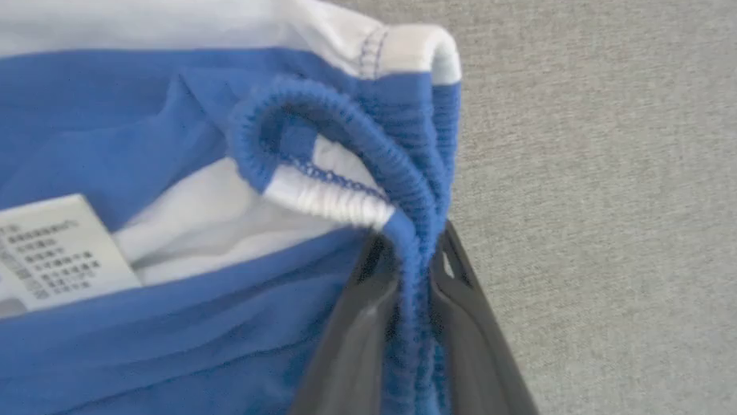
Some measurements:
> What depth would a depth sensor at the camera report for the surface at (28, 151), in cm?
10.6 centimeters.
> Which lies at the greater depth: the surface at (2, 390) or the surface at (666, 83)?
The surface at (666, 83).
> What's the depth of the surface at (55, 158) in this frame, in cm?
10.0 centimeters.
> From the camera, how far is the surface at (155, 186), in cm?
10.6 centimeters.
> Depth estimate for the surface at (462, 3), please. (Unit: cm)
11.8 centimeters.
> What distance is the surface at (146, 346) from the camera at, in cm?
11.1 centimeters.
